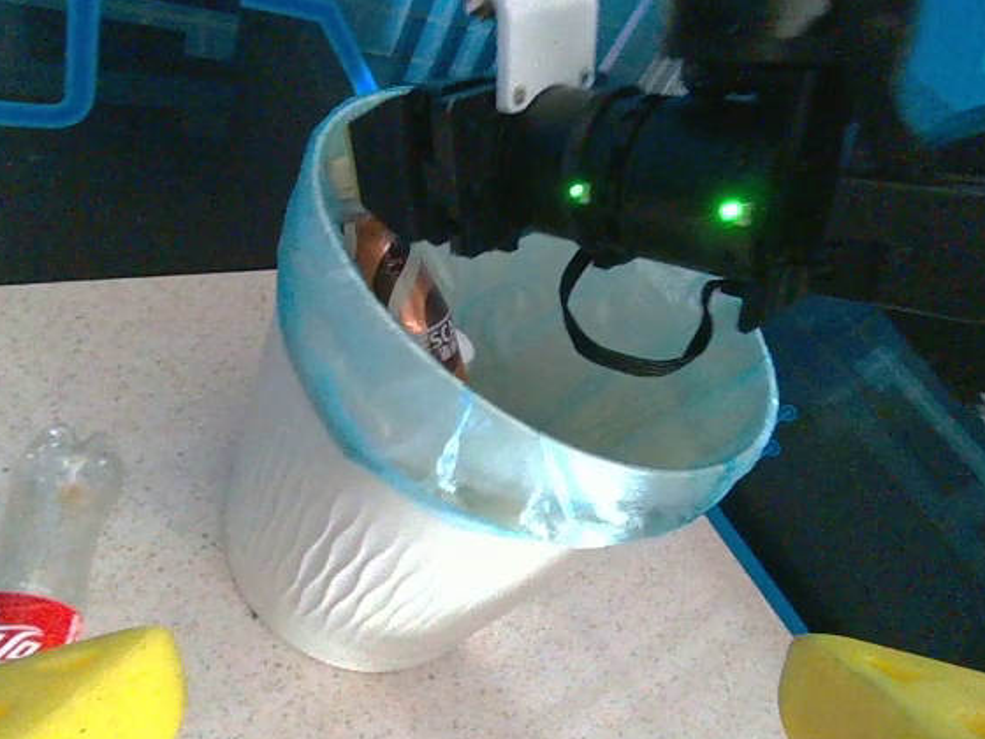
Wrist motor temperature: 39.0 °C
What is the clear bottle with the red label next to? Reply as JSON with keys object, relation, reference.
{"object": "clear bottle with red label", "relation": "next to", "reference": "white bin"}
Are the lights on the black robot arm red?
No, they are green.
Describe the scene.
A white bin with a translucent bluish liner stands on a pale speckled surface, with a brown-labelled item inside it. A black robot arm with green lights reaches over the bin, and a clear bottle with a red label lies to the left. Two yellow gripper fingers show at the bottom corners.
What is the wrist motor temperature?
39.0 °C
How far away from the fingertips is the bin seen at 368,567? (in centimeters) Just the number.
26.7
